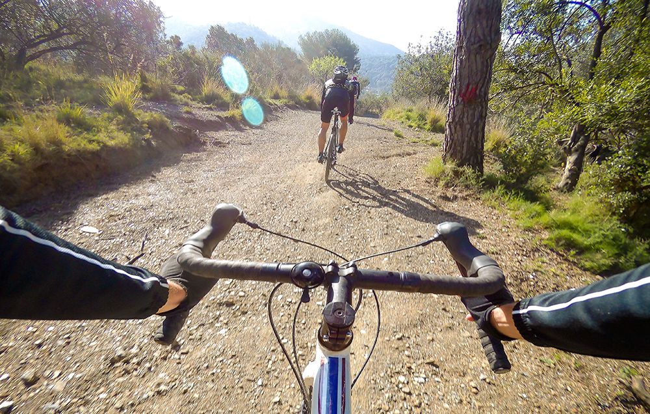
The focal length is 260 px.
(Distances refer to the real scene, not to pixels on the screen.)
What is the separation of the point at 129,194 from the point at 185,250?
386 centimetres

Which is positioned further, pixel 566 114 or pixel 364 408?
pixel 566 114

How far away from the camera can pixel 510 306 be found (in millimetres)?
1172

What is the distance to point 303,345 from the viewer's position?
6.74 feet

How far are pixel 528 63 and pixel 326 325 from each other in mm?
6270

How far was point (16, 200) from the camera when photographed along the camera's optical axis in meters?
3.29

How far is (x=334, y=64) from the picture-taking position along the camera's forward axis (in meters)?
21.4

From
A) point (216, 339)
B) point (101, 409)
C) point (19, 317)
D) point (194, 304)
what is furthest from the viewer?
point (216, 339)

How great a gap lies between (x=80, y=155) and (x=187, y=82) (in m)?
7.99

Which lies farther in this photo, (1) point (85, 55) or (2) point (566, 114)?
(1) point (85, 55)

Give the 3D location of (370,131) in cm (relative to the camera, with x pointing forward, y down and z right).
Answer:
(883, -250, 151)

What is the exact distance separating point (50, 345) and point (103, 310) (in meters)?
1.60

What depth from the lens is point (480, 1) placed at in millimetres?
3803

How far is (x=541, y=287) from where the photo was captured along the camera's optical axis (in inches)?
98.9

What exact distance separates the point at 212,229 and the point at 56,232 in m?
3.15

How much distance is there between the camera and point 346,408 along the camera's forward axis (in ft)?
2.70

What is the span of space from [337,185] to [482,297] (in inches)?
142

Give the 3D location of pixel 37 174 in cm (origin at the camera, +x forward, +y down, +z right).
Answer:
(357, -43, -388)

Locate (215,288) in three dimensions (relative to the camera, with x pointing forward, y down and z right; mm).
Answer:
(2482, 759, -1027)

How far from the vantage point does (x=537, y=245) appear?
118 inches

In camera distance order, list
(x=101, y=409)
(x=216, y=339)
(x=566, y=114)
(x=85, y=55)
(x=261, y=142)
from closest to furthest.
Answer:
(x=101, y=409) < (x=216, y=339) < (x=566, y=114) < (x=261, y=142) < (x=85, y=55)

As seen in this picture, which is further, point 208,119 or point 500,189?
point 208,119

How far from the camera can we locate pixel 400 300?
8.00 feet
